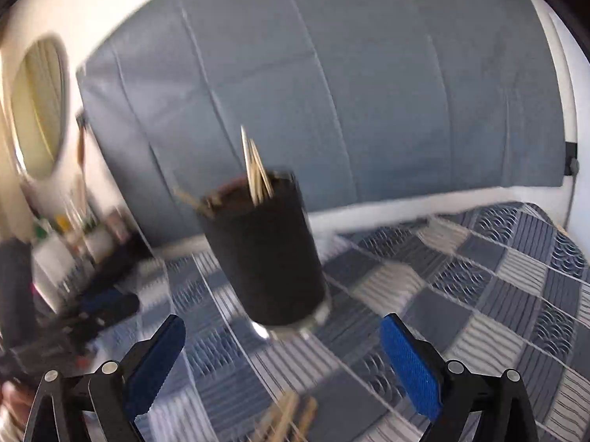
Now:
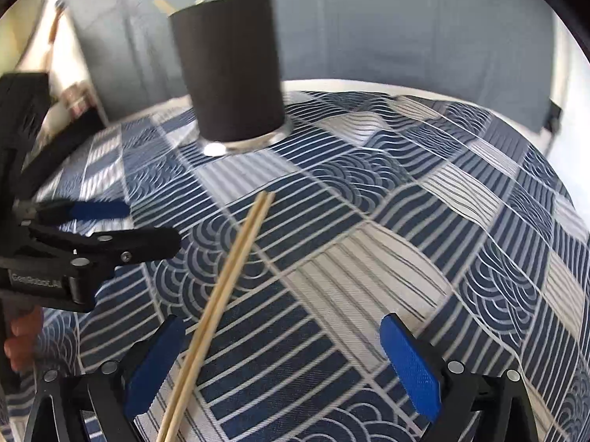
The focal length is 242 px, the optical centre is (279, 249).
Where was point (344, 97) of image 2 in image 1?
[376, 238]
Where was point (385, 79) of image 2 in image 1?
[413, 191]
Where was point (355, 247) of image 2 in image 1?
[382, 440]
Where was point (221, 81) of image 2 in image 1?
[261, 285]
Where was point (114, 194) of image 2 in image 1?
[177, 366]
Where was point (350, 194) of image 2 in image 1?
[386, 388]
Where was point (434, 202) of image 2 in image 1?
hidden
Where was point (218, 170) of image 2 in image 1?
[270, 361]
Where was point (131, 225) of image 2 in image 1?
[201, 409]
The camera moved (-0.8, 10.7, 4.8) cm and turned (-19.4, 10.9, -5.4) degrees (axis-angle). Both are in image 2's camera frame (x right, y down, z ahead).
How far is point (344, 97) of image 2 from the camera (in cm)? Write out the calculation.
Match in image 1: (376, 238)
Lens distortion: too large to triangulate
Estimated depth: about 31.6 cm
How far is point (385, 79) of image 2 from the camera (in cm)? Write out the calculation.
Match in image 1: (413, 191)
Lens distortion: too large to triangulate
Estimated depth: about 35.2 cm
